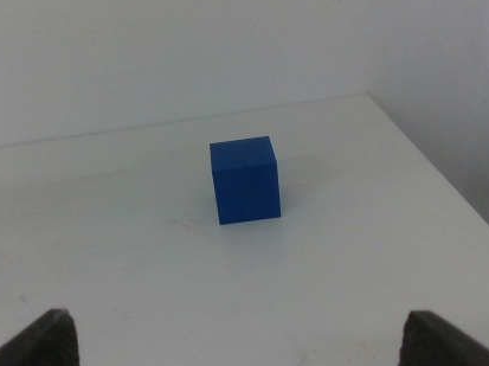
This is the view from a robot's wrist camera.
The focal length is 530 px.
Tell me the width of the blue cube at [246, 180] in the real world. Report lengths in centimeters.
4.9 cm

